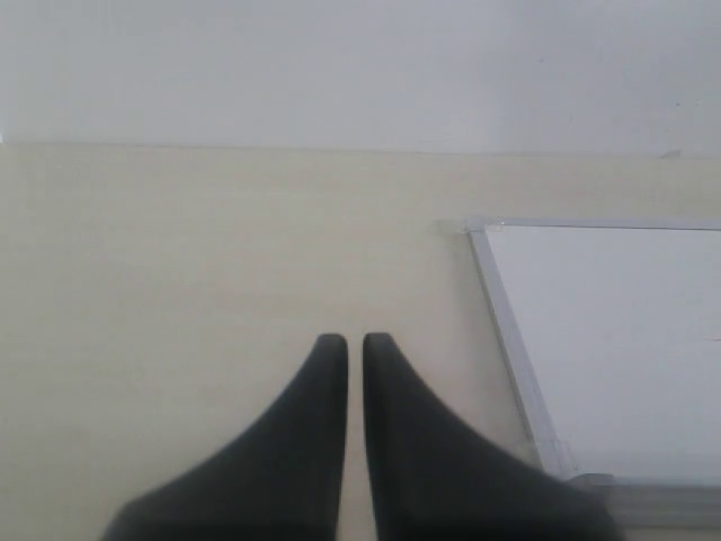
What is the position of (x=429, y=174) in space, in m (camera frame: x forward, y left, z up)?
(0.633, -0.082, 0.082)

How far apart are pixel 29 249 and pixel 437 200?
381 millimetres

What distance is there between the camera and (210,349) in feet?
1.267

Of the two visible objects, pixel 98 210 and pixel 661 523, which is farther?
pixel 98 210

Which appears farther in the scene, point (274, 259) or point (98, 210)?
point (98, 210)

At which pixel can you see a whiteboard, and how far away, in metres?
(608, 328), 0.402 metres

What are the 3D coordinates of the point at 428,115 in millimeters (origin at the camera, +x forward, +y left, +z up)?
(660, -84, 155)

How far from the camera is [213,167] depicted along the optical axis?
2.065 feet

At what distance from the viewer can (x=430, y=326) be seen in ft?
1.335

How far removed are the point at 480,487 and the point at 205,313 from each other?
380 millimetres

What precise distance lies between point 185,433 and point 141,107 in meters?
0.458

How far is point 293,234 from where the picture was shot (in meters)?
0.512

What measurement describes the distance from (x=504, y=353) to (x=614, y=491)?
112 millimetres

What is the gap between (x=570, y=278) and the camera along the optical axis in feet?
1.469

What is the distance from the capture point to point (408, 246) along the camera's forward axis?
49.8cm

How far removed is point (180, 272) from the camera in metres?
0.459

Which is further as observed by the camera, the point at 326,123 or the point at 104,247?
the point at 326,123

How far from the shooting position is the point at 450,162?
662 millimetres
